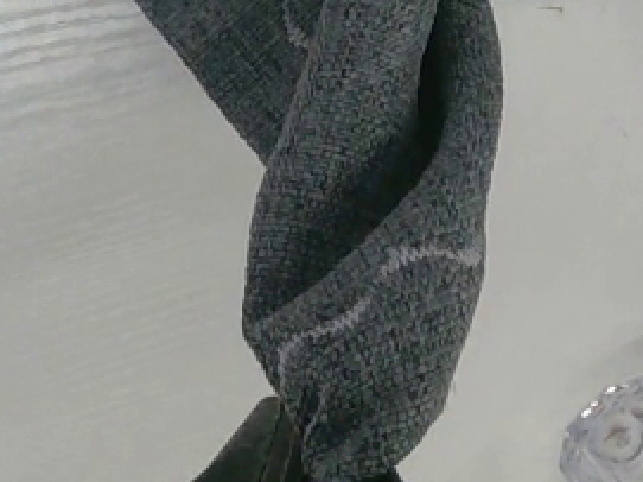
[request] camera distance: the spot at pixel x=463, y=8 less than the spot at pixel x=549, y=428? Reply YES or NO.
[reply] YES
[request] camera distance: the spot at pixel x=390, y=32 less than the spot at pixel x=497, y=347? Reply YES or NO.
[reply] YES
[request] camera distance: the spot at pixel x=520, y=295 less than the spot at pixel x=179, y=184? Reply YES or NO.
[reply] NO
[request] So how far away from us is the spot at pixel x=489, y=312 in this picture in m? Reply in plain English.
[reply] The depth at the spot at pixel x=489, y=312 is 0.350 m.
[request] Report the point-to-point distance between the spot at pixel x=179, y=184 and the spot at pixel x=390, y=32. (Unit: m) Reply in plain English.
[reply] The Euclidean distance from the spot at pixel x=179, y=184 to the spot at pixel x=390, y=32 measures 0.164 m.
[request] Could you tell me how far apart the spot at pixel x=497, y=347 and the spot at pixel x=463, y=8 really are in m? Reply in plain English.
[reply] The vector from the spot at pixel x=497, y=347 to the spot at pixel x=463, y=8 has a length of 0.248 m.
